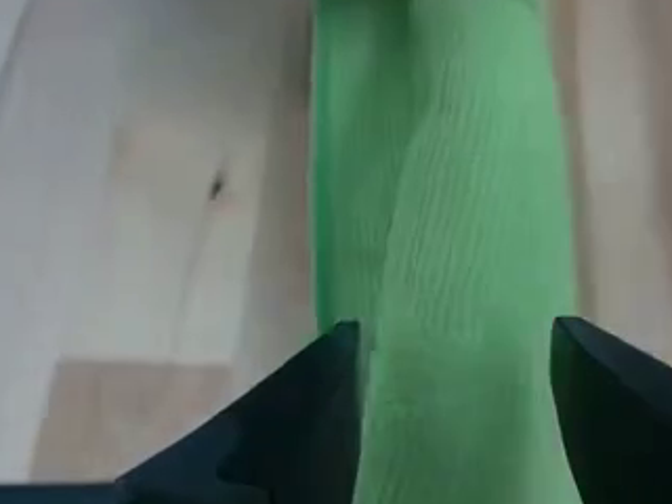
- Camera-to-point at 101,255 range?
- 7.8 inches.
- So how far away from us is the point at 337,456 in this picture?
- 3.2 inches.
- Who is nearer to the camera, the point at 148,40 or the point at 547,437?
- The point at 547,437.
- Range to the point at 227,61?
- 8.6 inches.
